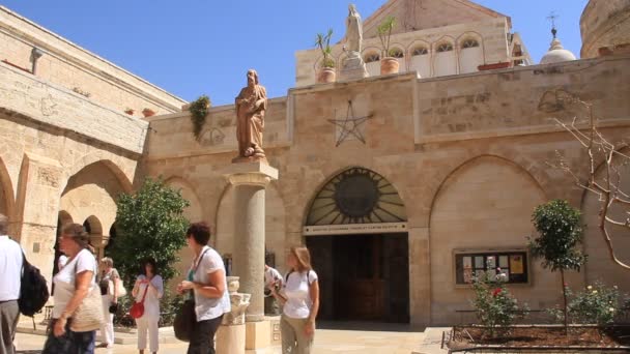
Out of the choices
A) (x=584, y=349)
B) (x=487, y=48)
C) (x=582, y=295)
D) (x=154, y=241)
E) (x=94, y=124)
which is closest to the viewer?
(x=584, y=349)

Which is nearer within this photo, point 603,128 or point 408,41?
point 603,128

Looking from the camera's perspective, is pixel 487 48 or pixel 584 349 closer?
pixel 584 349

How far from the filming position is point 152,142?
63.0 ft

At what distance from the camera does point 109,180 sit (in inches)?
707

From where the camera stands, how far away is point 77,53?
23062 millimetres

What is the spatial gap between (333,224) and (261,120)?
24.1ft

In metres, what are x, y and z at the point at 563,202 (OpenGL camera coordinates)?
(5.37, -0.55, -12.58)

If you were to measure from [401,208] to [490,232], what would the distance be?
2466 mm

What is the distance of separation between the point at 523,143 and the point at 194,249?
1165 centimetres

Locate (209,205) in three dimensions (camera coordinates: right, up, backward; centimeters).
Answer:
(-325, -88, -1795)

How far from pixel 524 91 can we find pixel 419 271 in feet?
17.8

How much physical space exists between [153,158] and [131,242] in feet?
17.7

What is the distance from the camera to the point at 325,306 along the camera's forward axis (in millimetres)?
17203

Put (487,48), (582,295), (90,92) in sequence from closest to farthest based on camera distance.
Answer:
1. (582,295)
2. (90,92)
3. (487,48)

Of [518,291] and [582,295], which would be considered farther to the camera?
[518,291]

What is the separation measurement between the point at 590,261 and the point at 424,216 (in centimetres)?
409

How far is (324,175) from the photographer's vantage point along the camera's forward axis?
54.6 ft

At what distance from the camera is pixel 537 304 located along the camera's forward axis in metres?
14.1

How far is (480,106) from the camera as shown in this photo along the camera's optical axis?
1541cm

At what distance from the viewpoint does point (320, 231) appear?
1658cm

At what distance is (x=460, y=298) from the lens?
14797mm

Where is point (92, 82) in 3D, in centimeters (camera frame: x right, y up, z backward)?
(-895, 382, -2344)
